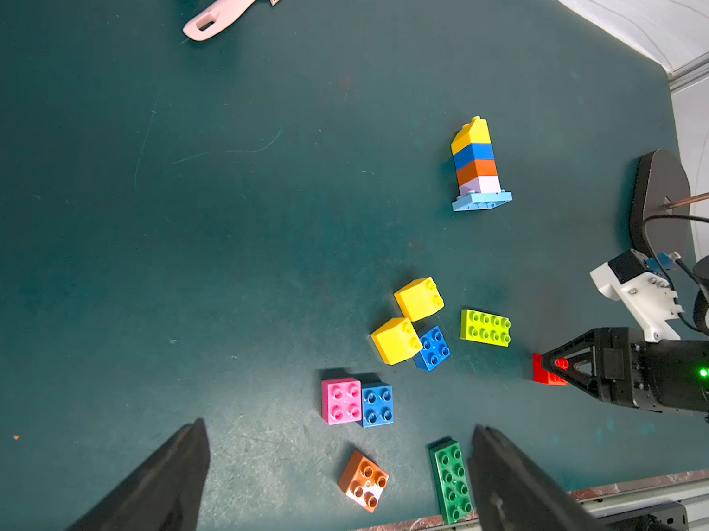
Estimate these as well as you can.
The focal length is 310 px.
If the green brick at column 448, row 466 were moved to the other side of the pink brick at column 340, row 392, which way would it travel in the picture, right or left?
left
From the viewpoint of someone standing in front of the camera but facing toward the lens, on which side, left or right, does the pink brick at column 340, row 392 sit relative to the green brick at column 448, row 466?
right
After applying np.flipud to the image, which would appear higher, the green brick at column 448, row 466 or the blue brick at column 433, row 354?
the green brick
